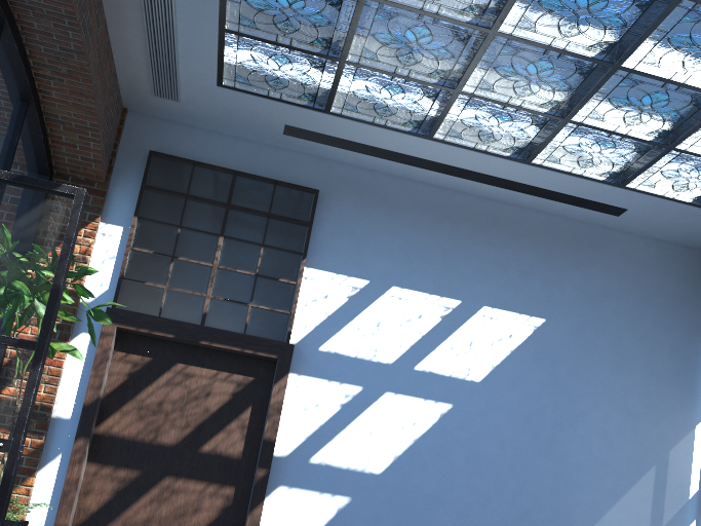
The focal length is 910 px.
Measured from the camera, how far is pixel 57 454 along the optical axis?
259 inches

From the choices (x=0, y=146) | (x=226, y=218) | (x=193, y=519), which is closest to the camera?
(x=0, y=146)

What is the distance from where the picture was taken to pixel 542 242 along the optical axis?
762cm

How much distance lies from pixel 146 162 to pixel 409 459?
307cm

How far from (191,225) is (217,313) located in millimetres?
717

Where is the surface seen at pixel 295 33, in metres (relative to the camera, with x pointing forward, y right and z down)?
(5.78, -0.33, -1.40)

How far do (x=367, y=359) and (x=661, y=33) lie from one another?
3314 millimetres

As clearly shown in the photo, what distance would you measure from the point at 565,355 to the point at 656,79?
8.83 feet

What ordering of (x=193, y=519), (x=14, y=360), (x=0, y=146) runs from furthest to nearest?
(x=193, y=519) → (x=0, y=146) → (x=14, y=360)

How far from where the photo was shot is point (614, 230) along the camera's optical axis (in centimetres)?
775

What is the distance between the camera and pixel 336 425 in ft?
22.8

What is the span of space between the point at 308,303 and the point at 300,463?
125 cm

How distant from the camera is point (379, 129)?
6.80 meters

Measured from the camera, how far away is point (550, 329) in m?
7.42

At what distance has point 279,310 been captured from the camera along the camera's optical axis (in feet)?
23.1

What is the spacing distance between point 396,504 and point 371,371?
41.4 inches

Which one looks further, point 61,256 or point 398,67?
point 398,67

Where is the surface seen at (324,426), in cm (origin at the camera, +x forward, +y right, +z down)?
(693, -20, 125)

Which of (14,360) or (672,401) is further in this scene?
(672,401)

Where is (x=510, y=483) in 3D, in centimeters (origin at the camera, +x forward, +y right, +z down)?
(703, 127, 174)

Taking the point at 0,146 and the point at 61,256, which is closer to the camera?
the point at 61,256

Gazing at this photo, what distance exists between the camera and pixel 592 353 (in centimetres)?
742

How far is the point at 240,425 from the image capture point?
689 cm
